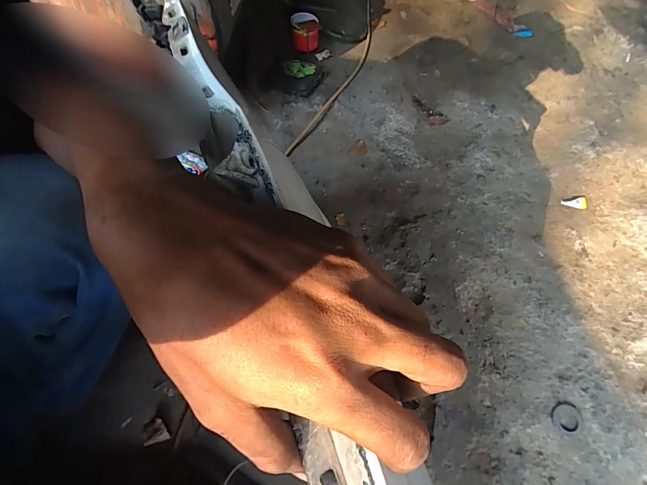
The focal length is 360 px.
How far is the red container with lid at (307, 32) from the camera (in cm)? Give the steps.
Endpoints: (306, 12), (306, 52)
True span ~ 11.2 cm
Span in pixels = 52 - 12 = 40 px
Distance = focal length * true span / span in pixels = 360 * 11.2 / 40 = 100.8 cm
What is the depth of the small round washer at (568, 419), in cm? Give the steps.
Endpoints: (566, 402), (566, 434)
True span ~ 5.0 cm
Span in pixels = 434 - 402 = 32 px
Distance = focal length * true span / span in pixels = 360 * 5.0 / 32 = 56.2 cm
